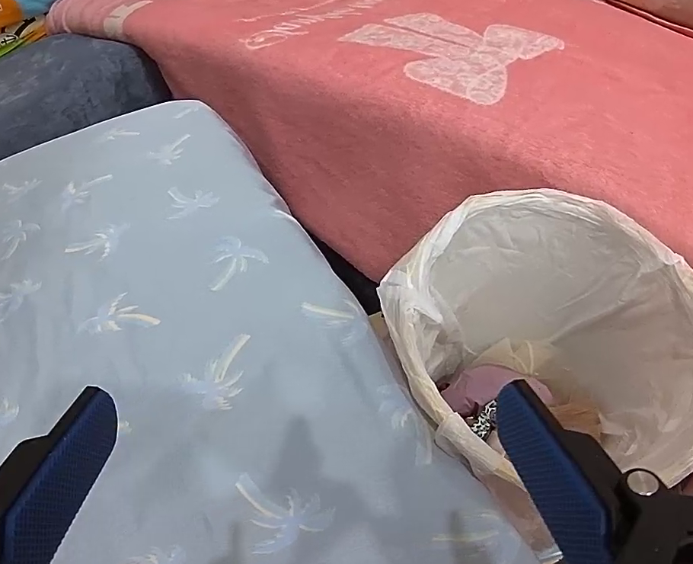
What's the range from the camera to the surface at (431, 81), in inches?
16.6 in
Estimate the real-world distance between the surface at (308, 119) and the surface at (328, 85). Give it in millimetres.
54 mm
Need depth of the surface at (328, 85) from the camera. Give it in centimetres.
45.4 cm
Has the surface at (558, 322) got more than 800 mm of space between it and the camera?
no
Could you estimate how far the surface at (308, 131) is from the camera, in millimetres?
511 mm
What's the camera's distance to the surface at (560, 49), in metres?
0.511 m
